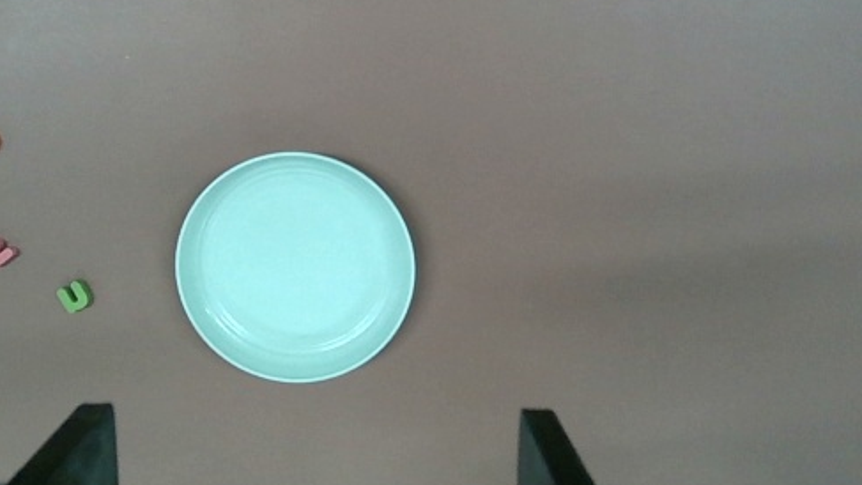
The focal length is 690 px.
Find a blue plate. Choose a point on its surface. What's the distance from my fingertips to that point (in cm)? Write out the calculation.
Where the fingertips would meet: at (323, 423), depth ≈ 16.4 cm
Blue plate: at (296, 259), depth ≈ 58.8 cm
Ahead = object depth − fingertip depth = 58.8 − 16.4 = 42.4 cm
Right of the fingertips ≈ -5.1 cm
Down from the fingertips ≈ 1.3 cm
Distance = √(ahead² + right² + down²) = √(42.4² + (-5.1)² + 1.3²) = 42.7 cm
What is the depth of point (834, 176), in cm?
56.8
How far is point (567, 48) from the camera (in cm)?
55.6
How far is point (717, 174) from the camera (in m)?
0.570
